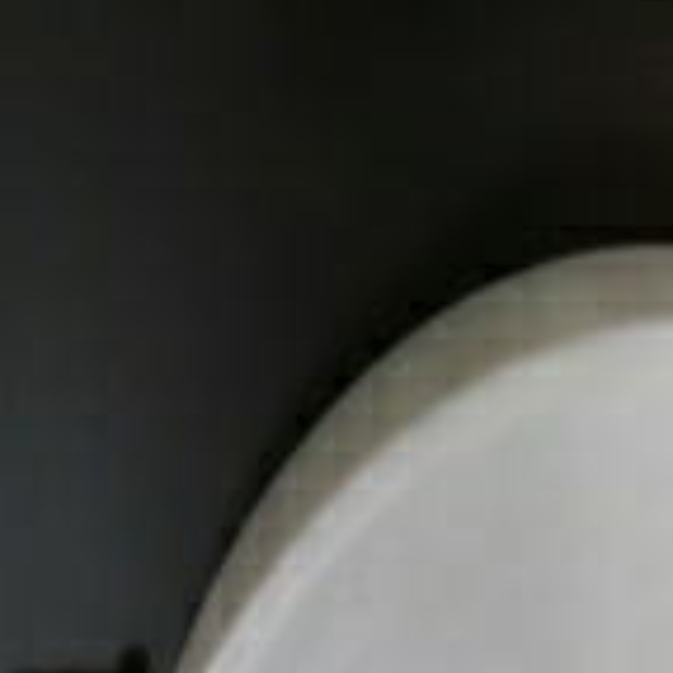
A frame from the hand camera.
From where the picture was taken, pixel (515, 430) is about thirteen centimetres away.
The range from the camera to pixel (7, 176) is thirteen centimetres.
The Euclidean distance from pixel (63, 425) to pixel (505, 214) measures eight centimetres.
Pixel (200, 223) appears at a camera distance of thirteen centimetres.
As far as I can tell, pixel (595, 185) is thirteen centimetres from the camera.
Measured from the camera, pixel (63, 425) is fourteen centimetres away.
From the viewpoint of this photo, pixel (505, 214) is thirteen centimetres away.
Along the camera's viewing axis, pixel (176, 317) is fourteen centimetres out.
